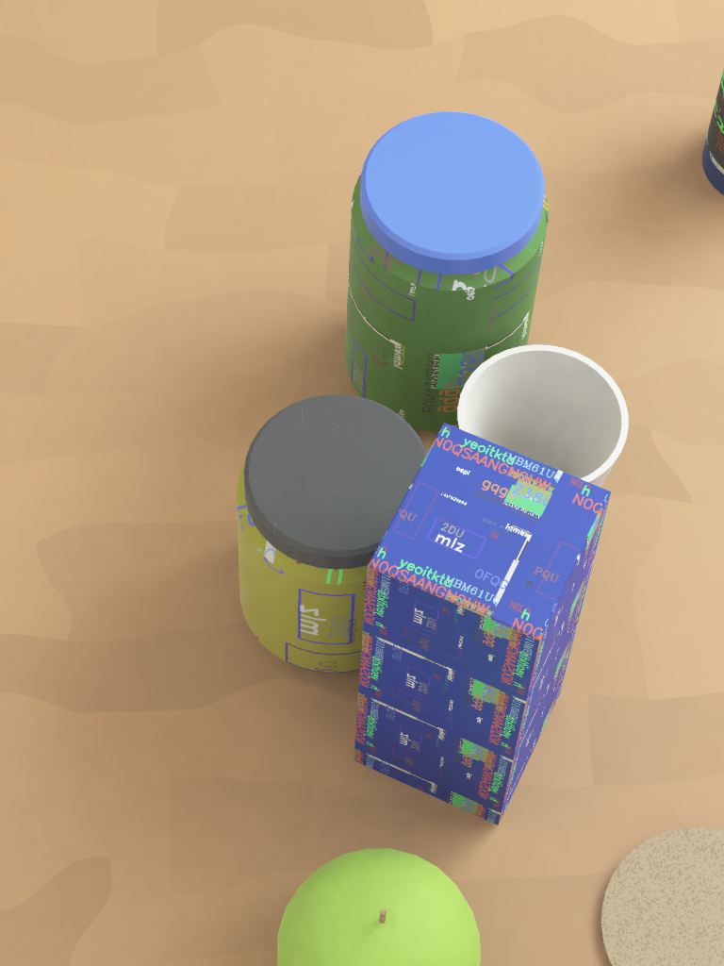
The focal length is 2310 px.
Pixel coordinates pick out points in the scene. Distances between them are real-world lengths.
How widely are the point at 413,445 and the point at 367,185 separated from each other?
119 mm

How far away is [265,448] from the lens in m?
0.978

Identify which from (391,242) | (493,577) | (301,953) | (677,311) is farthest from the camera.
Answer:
(677,311)

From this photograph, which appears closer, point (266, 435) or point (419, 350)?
point (266, 435)

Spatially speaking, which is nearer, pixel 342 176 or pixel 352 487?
pixel 352 487

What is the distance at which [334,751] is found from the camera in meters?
1.034

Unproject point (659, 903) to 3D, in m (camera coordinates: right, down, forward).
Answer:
(0.129, 0.182, 0.999)

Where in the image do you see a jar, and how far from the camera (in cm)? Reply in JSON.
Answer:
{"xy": [440, 260], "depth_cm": 99.4}

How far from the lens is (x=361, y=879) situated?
92.8 centimetres

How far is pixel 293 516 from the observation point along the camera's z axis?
962 millimetres

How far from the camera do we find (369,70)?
122.7 centimetres

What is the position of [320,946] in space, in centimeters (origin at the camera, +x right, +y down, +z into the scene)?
(-1.6, 18.4, 91.6)

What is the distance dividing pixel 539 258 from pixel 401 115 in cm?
21.1

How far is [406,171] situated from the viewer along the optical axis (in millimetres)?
1013

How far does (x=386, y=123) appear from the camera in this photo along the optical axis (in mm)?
1210

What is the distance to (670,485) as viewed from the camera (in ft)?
3.633

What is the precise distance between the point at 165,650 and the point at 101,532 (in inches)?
2.71

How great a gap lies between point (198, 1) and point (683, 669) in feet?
1.504
